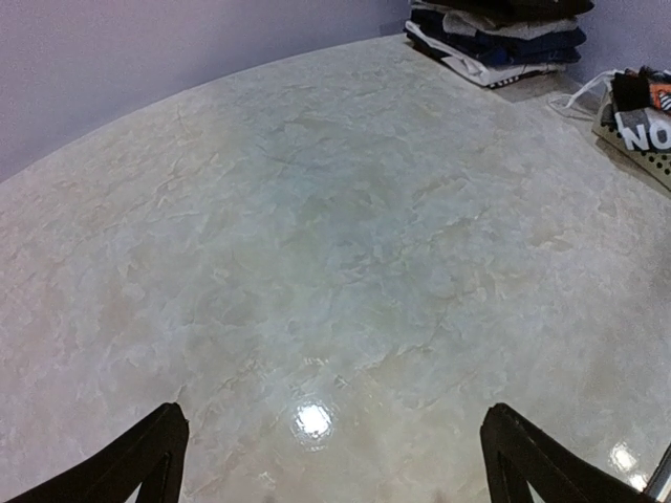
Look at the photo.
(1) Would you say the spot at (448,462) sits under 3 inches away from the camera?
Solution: no
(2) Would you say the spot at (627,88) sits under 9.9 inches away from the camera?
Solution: no
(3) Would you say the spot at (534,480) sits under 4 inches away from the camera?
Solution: yes
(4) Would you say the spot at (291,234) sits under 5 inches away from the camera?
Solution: no
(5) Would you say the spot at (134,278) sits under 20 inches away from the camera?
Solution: yes
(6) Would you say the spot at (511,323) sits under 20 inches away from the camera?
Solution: yes
